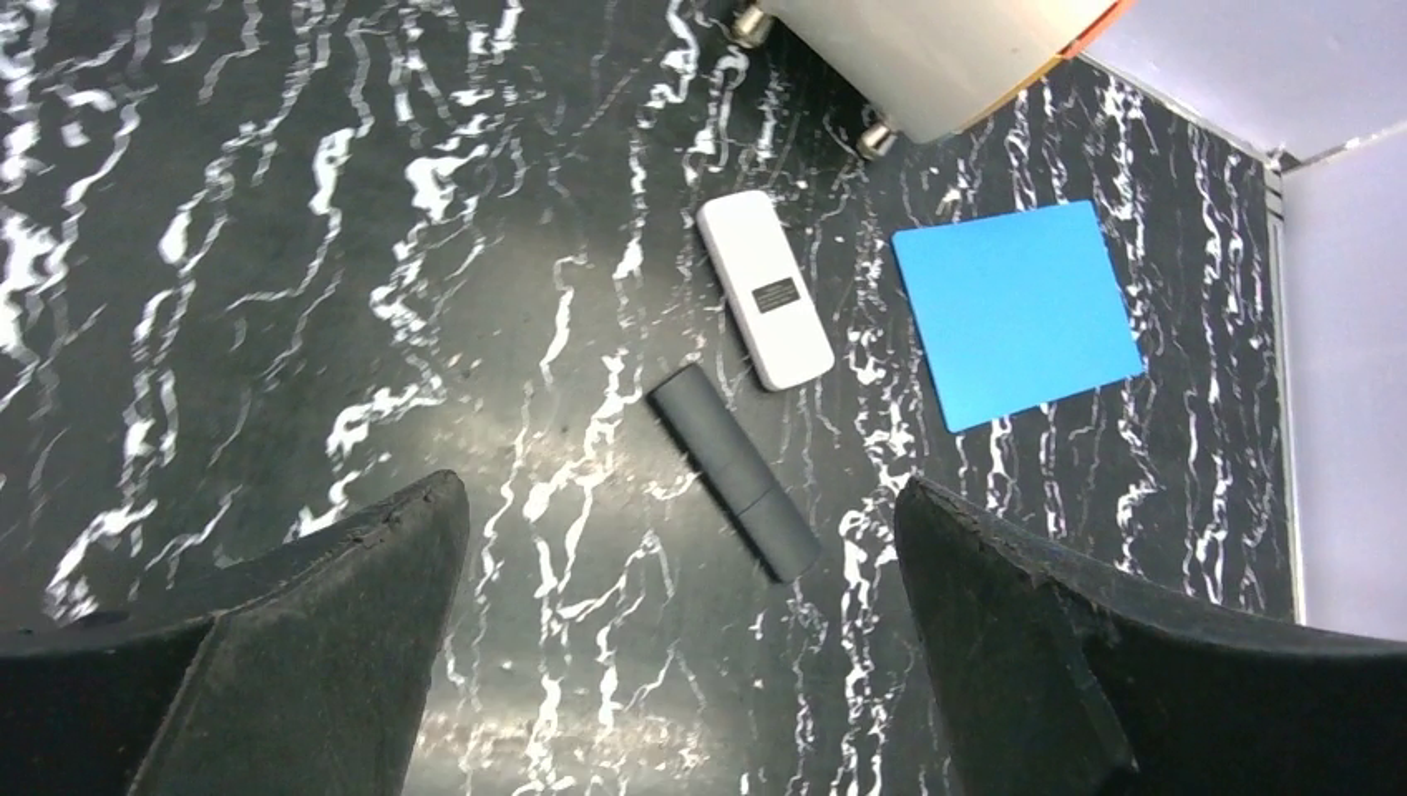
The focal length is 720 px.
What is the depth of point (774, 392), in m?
0.485
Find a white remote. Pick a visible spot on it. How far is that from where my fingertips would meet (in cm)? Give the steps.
Where the fingertips would meet: at (679, 490), depth ≈ 14.9 cm
White remote: at (740, 224), depth ≈ 47.6 cm
Forward = object depth - fingertip depth = 47.6 - 14.9 = 32.7 cm
Right of the fingertips ≈ 3.6 cm
Down from the fingertips ≈ -13.7 cm
Distance = sqrt(forward^2 + right^2 + down^2) = sqrt(32.7^2 + 3.6^2 + (-13.7)^2) = 35.6 cm
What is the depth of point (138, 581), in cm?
32.5
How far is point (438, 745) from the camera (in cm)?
36.6
